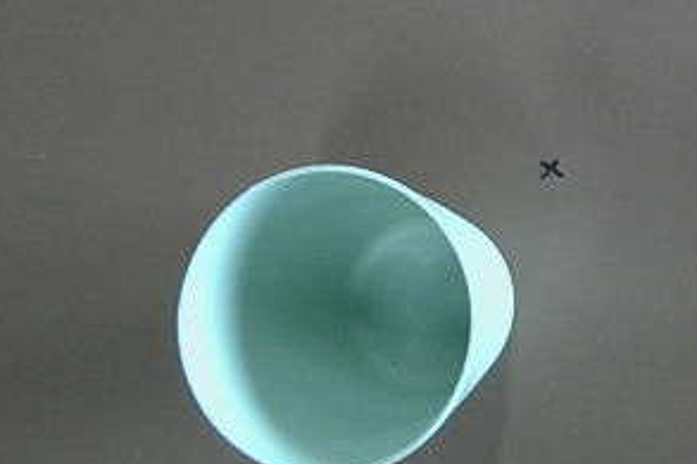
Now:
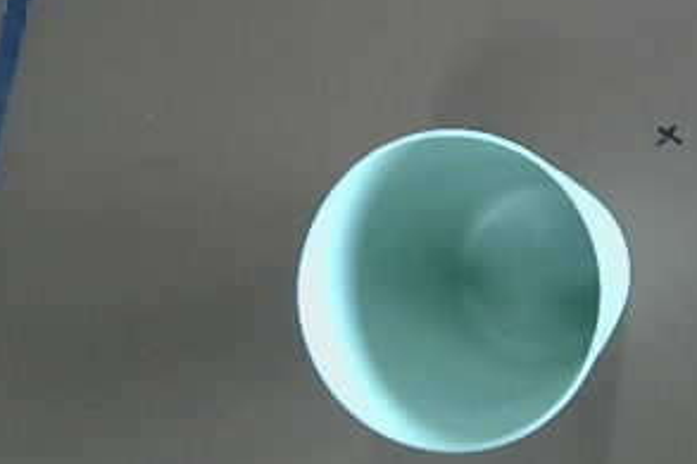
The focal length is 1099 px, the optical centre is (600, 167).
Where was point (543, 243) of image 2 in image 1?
[431, 276]
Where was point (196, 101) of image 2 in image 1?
[87, 141]
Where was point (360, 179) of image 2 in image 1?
[239, 214]
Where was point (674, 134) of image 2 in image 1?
[556, 168]
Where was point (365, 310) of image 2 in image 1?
[249, 343]
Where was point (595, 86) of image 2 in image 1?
[481, 123]
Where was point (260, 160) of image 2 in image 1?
[151, 199]
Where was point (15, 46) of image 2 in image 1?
out of view
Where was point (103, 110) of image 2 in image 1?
out of view
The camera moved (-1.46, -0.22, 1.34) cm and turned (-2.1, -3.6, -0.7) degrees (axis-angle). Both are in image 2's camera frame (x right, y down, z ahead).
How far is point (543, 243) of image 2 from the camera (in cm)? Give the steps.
In image 1: (431, 276)
Lens distortion: small
With the camera's turn undone = (431, 276) rotated by (2.1, 3.6, 0.7) degrees = (500, 233)
Shift in x = 500 - 543 = -43 px
Pixels from centre = 500 - 600 = -100 px
Depth = (focal length * move right - pixels from centre * move ahead) / shift = (1099 * (-1.46) - (-100) * 1.34) / (-43) = (-1604.54 - (-134)) / (-43) = -1470.54 / (-43) = 34.2 cm
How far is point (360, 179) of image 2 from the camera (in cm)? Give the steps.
In image 1: (239, 214)
Lens distortion: small
With the camera's turn undone = (239, 214) rotated by (2.1, 3.6, 0.7) degrees = (314, 169)
Shift in x = 314 - 360 = -46 px
Pixels from centre = 314 - 600 = -286 px
Depth = (focal length * move right - pixels from centre * move ahead) / shift = (1099 * (-1.46) - (-286) * 1.34) / (-46) = (-1604.54 - (-383.24)) / (-46) = -1221.3 / (-46) = 26.6 cm
